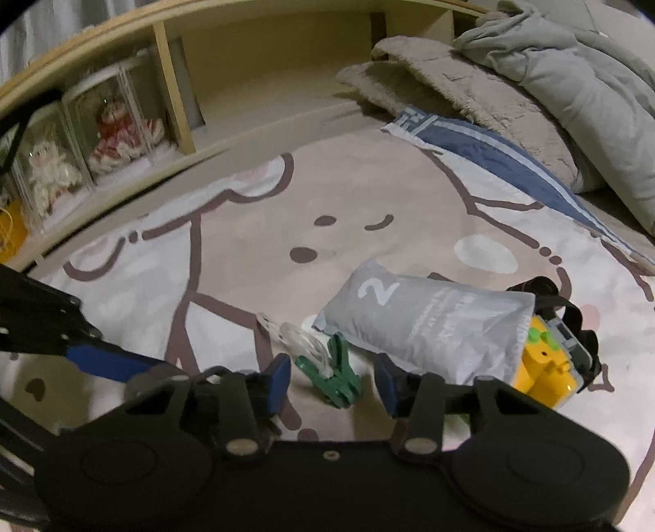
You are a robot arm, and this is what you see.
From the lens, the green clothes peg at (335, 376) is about seventeen centimetres away.
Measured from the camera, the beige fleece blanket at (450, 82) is thirty-six centimetres away.
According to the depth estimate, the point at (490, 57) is thirty-one centimetres from the camera.
